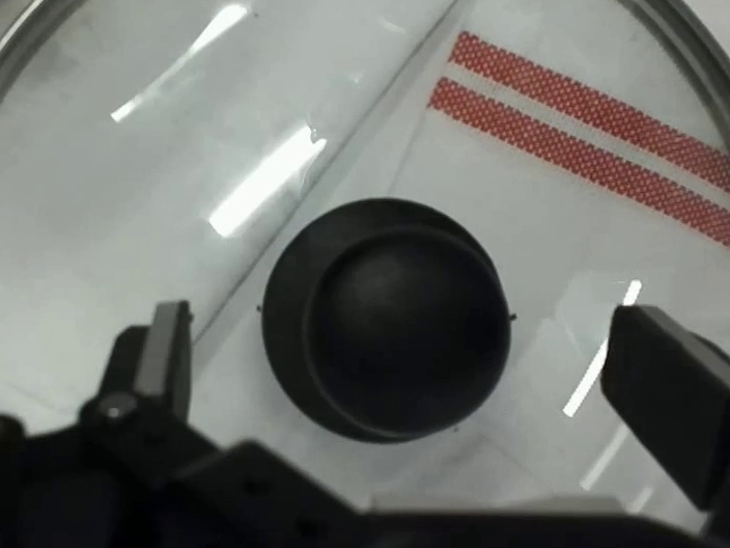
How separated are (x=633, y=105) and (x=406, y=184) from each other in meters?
0.072

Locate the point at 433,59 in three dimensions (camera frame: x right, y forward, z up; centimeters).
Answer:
(2.0, 22.8, 6.3)

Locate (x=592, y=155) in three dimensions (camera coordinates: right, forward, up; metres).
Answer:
(0.067, 0.238, 0.036)

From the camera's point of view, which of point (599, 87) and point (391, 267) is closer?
point (391, 267)

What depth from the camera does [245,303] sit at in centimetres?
22.0

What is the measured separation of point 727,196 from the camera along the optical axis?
24.5 centimetres

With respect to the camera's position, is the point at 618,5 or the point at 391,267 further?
the point at 618,5

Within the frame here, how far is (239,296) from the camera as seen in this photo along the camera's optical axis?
22.0cm

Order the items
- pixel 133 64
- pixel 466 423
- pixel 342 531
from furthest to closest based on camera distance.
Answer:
pixel 466 423
pixel 133 64
pixel 342 531

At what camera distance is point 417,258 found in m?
0.186

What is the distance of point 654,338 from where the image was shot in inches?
6.04

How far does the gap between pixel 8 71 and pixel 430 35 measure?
0.123 meters

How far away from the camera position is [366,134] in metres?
0.225

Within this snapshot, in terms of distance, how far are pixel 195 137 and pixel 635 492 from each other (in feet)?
0.548

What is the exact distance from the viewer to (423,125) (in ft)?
0.748

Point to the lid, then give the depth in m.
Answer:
(127,210), 0.212 m

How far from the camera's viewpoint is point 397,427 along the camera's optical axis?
186 mm

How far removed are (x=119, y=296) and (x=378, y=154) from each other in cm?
8.6
